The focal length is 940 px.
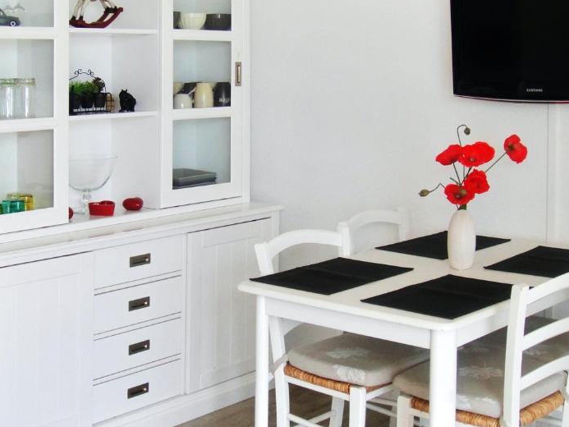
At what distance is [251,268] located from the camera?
13.2ft

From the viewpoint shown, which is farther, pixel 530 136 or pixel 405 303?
pixel 530 136

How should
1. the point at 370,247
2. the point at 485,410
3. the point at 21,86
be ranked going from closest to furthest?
the point at 485,410 → the point at 21,86 → the point at 370,247

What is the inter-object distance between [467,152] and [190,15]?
1.48 metres

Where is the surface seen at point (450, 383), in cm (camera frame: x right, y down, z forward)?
(44, 45, 251)

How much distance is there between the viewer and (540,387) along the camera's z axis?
271 cm

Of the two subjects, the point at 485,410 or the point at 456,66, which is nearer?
the point at 485,410

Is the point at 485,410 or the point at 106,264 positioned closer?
the point at 485,410

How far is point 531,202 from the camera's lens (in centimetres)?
352

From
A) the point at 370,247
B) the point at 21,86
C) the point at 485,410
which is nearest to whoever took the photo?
the point at 485,410

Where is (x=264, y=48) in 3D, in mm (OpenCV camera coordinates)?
(-90, -752, 4260)

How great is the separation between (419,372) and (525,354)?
0.40 metres

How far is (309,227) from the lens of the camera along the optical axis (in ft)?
13.8

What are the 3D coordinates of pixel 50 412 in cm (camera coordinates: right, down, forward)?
(-83, 71, 332)

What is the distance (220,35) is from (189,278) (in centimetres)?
107

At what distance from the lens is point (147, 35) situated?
3.80 metres

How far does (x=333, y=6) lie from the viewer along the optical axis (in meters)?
4.00

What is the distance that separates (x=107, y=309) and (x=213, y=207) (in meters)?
0.79

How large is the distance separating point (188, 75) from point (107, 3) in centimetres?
47

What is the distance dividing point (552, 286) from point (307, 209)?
1808mm

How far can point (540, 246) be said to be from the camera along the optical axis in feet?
11.0

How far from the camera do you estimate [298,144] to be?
4.19 meters

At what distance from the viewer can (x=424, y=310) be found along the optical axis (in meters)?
2.54
